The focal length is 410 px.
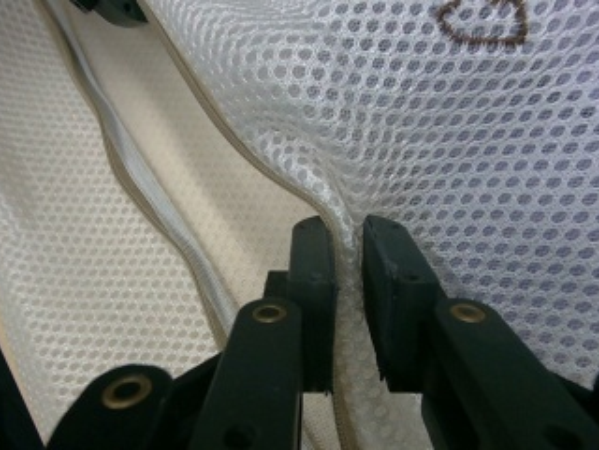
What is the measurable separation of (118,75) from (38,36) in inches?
1.55

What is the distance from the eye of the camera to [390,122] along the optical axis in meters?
0.130

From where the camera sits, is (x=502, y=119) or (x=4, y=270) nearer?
(x=502, y=119)

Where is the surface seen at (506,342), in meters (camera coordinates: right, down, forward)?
(0.033, 0.018, 0.063)

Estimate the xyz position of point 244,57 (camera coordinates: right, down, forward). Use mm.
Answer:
(-15, -47, 115)

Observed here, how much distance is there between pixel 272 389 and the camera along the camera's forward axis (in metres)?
0.055

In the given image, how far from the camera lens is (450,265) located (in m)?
0.118

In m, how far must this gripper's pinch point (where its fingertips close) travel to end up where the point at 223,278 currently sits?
0.049

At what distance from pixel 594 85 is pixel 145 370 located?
0.119 m

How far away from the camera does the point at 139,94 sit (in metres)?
0.160

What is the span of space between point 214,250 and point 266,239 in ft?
0.069

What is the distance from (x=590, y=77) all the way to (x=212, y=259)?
0.124 meters

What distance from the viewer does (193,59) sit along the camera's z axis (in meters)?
0.133

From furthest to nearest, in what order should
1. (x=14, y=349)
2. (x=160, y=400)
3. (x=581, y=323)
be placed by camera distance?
(x=14, y=349) > (x=581, y=323) > (x=160, y=400)

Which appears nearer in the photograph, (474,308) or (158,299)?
(474,308)

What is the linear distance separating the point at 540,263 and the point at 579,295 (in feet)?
0.039

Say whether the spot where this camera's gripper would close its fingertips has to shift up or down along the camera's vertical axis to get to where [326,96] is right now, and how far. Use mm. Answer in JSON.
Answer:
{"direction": "up", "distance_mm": 43}

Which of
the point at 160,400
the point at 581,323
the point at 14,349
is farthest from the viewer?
the point at 14,349

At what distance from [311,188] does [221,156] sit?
0.174ft

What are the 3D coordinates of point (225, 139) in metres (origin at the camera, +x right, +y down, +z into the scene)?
(-0.028, -0.032, 0.154)

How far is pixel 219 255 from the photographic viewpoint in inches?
5.72

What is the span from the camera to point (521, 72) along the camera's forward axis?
10.5cm

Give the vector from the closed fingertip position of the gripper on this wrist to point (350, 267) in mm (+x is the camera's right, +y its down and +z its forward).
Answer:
(2, 5, -4)

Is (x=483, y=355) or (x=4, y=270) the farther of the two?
(x=4, y=270)

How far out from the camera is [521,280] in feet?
0.360

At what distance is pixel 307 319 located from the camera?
0.078 m

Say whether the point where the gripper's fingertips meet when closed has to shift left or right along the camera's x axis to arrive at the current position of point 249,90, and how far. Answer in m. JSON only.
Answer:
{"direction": "left", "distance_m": 0.026}
